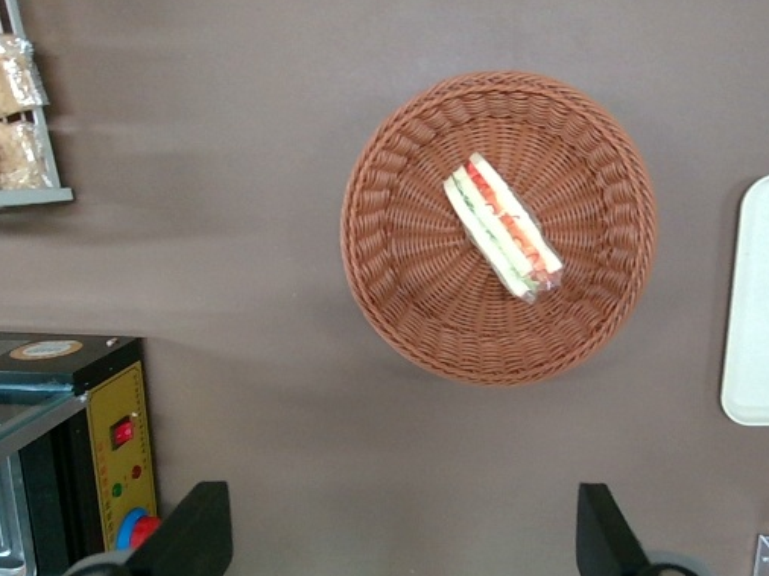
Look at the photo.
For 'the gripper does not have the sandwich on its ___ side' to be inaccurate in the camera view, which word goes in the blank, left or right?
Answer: right
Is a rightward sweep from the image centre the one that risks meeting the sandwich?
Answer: yes
